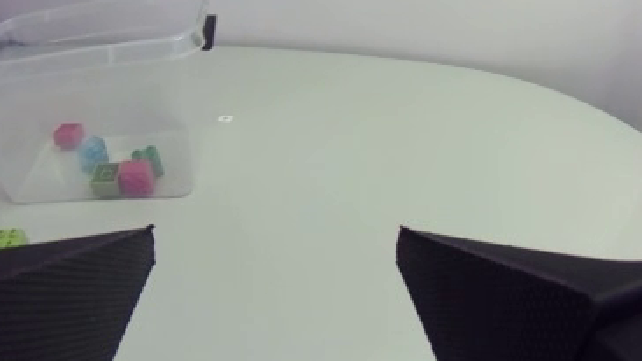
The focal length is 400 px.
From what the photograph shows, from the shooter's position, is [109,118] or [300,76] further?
[300,76]

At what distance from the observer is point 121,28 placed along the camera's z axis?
0.408m

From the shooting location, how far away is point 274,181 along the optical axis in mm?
427

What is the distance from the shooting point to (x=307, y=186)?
0.421m

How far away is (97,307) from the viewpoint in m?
0.070

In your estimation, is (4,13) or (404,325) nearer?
(404,325)

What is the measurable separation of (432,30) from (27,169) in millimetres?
674

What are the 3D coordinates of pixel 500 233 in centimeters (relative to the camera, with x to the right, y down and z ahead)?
(18.2, 5.7, 37.4)

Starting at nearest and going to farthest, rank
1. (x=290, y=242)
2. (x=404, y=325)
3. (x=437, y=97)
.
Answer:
(x=404, y=325), (x=290, y=242), (x=437, y=97)

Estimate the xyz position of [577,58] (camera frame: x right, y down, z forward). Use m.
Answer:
(0.524, -0.224, 0.655)

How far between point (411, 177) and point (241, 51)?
43.7 cm

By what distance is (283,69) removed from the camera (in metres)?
0.649

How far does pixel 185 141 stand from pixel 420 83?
0.418m

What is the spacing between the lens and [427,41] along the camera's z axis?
693 millimetres

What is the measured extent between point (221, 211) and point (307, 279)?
11.6 centimetres

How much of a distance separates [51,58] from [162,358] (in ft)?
0.817

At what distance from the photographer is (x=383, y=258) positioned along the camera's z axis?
0.351m

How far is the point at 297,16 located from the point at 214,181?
0.418m

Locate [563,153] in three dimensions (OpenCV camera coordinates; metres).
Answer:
(0.343, -0.028, 0.486)

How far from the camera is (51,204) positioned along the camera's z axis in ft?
1.217

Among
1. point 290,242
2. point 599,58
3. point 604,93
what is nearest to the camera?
point 290,242

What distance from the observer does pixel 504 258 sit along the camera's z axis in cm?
6.7

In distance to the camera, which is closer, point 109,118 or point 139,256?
point 139,256
